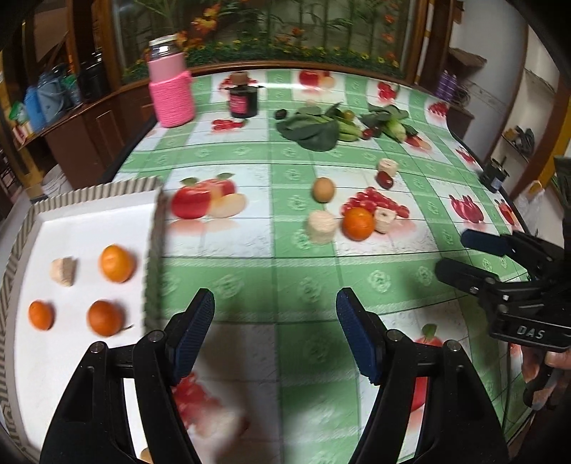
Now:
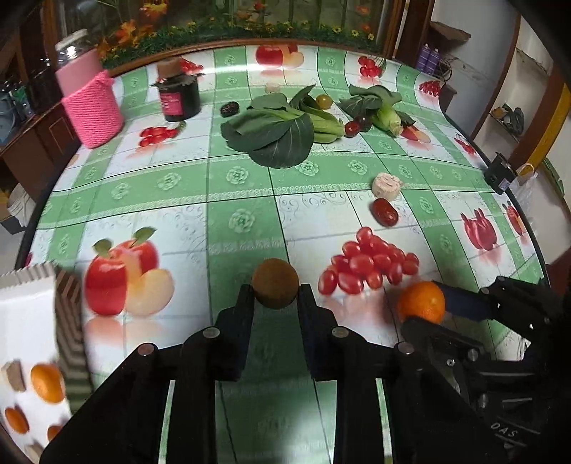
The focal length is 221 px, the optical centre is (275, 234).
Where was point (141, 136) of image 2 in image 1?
[213, 124]
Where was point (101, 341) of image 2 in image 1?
[182, 233]
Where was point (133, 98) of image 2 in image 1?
[199, 98]
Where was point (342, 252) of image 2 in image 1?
[355, 197]
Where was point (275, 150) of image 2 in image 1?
[314, 140]
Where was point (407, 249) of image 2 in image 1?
[400, 203]
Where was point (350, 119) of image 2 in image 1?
[366, 127]
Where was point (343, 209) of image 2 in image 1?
[357, 176]
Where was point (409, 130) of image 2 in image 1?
[413, 139]
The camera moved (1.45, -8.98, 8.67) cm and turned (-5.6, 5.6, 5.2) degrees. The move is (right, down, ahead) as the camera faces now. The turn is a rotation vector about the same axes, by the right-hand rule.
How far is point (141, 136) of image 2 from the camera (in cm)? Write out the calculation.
Match in image 1: (213, 124)
Lens distortion: too large to triangulate
Depth ≈ 23.5 cm
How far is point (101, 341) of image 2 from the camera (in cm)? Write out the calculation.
Match in image 1: (182, 233)
Lens distortion: too large to triangulate
Depth ≈ 11.0 cm
